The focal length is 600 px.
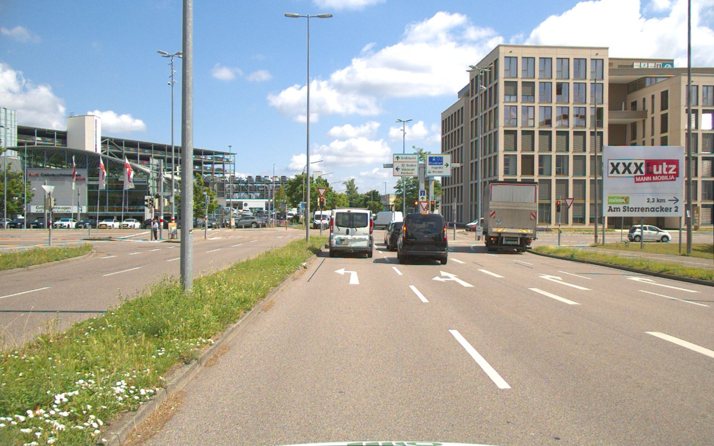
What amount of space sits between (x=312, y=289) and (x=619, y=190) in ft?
98.7

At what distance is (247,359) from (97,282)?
10.6m

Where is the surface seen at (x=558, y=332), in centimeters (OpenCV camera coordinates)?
(276, 152, 849)

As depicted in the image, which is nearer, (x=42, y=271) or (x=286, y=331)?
(x=286, y=331)

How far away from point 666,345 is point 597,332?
1046 millimetres

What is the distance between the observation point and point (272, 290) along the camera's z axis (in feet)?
39.1

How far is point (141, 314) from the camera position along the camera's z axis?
26.4 feet

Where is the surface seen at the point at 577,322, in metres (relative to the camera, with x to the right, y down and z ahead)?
(3.39, 1.55, 9.47)

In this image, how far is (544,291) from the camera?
45.4 ft

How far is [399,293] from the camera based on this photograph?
12.9 meters

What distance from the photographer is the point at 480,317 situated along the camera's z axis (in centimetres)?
977

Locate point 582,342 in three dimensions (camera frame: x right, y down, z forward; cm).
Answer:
(283, 151, 772)

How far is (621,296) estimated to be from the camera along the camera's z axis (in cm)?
1324

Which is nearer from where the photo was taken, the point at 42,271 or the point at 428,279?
the point at 428,279

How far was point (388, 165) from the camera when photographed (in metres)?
48.8

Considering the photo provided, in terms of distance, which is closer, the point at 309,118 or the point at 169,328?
the point at 169,328

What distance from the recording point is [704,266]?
69.4 ft

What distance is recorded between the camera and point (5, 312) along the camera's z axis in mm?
10088

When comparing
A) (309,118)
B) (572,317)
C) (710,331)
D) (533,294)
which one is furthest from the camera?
(309,118)

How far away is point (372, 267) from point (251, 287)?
32.3 feet

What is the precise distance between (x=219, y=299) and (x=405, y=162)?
4075 centimetres

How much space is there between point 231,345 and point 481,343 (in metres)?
3.09

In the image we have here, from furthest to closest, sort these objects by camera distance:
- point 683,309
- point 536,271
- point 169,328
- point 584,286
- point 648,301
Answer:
point 536,271 > point 584,286 > point 648,301 > point 683,309 > point 169,328
